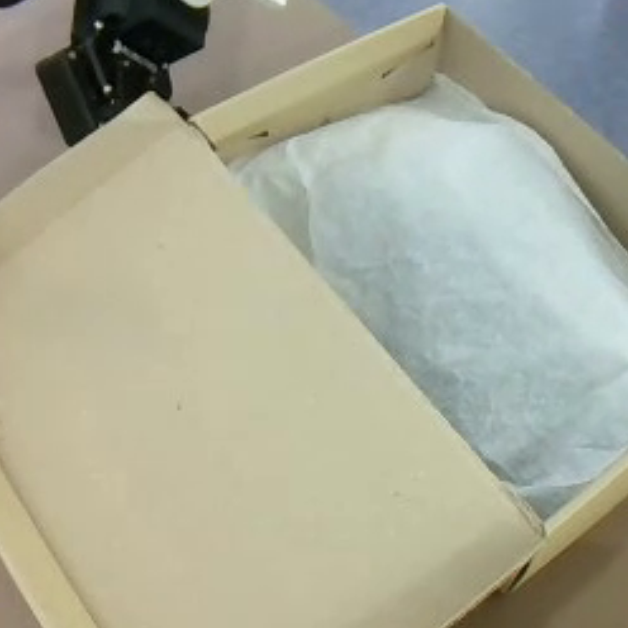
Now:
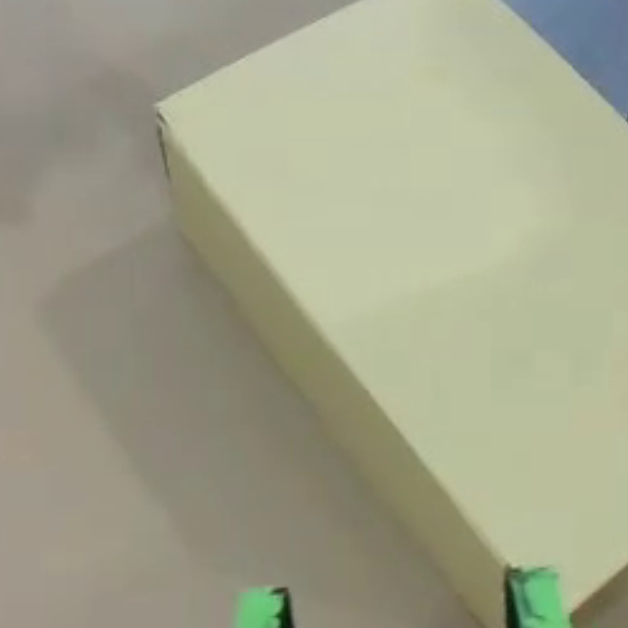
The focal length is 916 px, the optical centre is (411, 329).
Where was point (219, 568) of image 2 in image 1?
hidden
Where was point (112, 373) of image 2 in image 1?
hidden
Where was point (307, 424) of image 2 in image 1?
hidden
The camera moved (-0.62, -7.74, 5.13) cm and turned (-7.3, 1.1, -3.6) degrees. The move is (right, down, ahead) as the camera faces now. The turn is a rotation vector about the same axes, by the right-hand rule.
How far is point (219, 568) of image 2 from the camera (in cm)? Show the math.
Match in image 1: hidden, so can't triangulate
Depth by eye ~ 49.3 cm
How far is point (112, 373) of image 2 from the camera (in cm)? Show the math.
Match in image 1: hidden, so can't triangulate
Depth by eye ~ 53.4 cm
